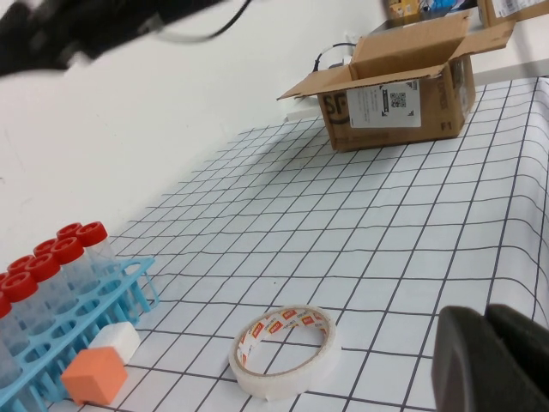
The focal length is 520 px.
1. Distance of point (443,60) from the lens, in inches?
~33.5 in.
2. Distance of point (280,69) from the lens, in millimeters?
~1408 mm.
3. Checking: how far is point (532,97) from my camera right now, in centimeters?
~81.6 cm.
